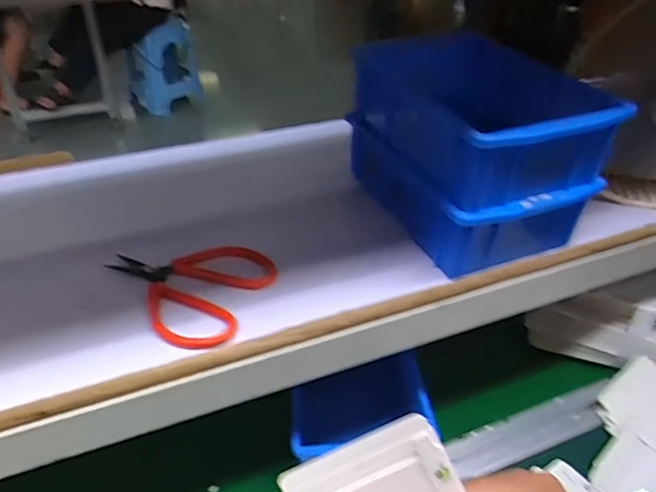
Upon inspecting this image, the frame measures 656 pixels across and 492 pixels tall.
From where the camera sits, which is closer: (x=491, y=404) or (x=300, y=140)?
(x=300, y=140)

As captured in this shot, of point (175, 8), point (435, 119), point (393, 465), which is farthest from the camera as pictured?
point (175, 8)

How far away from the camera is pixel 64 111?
2561mm

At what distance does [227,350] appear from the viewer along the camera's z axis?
35.2cm

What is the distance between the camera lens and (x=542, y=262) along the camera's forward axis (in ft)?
1.379

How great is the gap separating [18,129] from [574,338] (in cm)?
262.6

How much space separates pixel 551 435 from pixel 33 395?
57.8cm

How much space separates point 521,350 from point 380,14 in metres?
0.811

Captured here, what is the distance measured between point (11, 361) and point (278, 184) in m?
0.366

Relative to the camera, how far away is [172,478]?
22.21 inches

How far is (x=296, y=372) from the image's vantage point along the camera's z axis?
1.793 feet

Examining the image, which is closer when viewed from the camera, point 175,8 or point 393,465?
point 393,465

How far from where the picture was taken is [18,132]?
2506 mm

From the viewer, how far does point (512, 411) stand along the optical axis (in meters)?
0.604

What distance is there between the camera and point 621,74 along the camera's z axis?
44.6 cm

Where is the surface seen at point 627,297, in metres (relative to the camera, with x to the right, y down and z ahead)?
(0.321, 0.056, 0.575)

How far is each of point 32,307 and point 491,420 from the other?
1.746ft

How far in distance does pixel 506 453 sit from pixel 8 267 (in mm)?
567

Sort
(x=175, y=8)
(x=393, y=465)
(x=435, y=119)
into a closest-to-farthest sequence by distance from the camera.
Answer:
1. (x=393, y=465)
2. (x=435, y=119)
3. (x=175, y=8)

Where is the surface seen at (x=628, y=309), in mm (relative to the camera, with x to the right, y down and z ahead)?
(343, 72, 610)

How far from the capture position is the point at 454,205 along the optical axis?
0.374m

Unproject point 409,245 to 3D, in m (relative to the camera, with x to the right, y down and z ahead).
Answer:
(0.069, 0.000, 0.453)

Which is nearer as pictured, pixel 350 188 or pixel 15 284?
pixel 350 188
